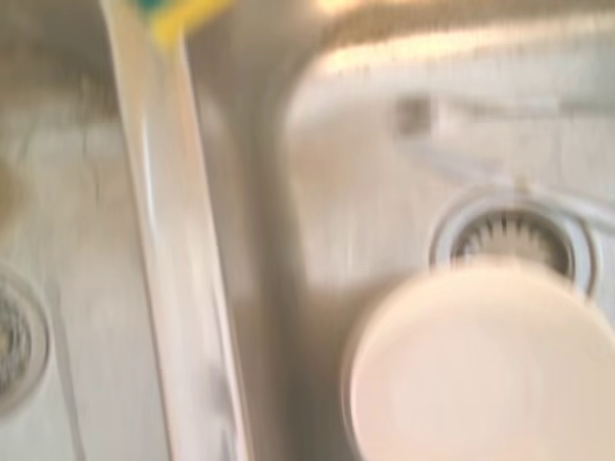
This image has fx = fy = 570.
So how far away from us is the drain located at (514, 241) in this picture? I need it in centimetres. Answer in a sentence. The drain located at (514, 241) lies at roughly 40.7 centimetres from the camera.
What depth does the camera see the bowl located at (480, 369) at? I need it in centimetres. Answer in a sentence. The bowl located at (480, 369) has a depth from the camera of 33.6 centimetres.
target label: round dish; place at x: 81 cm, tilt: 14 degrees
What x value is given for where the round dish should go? The x value given for the round dish is 81 cm.
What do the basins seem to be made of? They seem to be made of stainless steel.
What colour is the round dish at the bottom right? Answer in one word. White
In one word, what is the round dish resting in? Sink
